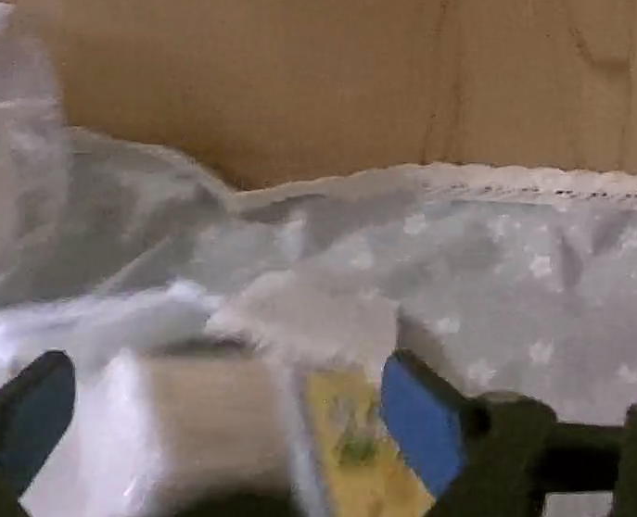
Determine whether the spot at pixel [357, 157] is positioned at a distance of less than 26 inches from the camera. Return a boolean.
True
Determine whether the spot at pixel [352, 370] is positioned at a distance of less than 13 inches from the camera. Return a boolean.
True
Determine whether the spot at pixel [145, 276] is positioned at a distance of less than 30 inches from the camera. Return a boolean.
True
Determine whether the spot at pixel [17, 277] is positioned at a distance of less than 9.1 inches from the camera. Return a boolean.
False
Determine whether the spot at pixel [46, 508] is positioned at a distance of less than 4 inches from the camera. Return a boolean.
False
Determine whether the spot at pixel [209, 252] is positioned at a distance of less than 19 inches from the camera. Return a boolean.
True
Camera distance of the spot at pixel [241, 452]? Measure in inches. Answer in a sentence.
Along the camera's viewing axis, the spot at pixel [241, 452] is 7.7 inches out.
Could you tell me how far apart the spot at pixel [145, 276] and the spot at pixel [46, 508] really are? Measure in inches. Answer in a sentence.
The segment joining the spot at pixel [145, 276] and the spot at pixel [46, 508] has a length of 6.3 inches.
